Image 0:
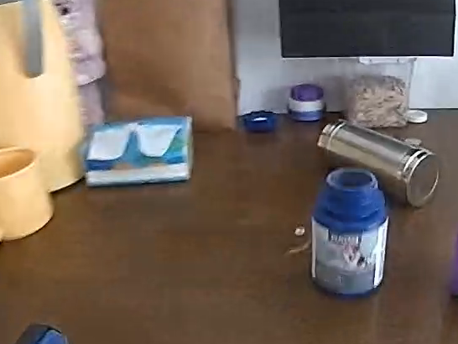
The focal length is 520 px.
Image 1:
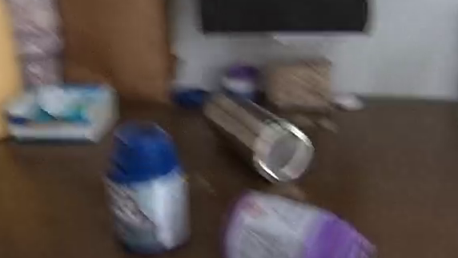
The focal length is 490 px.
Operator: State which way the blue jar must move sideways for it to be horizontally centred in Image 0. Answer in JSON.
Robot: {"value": "left"}
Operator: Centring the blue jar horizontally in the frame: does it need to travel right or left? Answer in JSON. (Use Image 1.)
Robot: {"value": "right"}
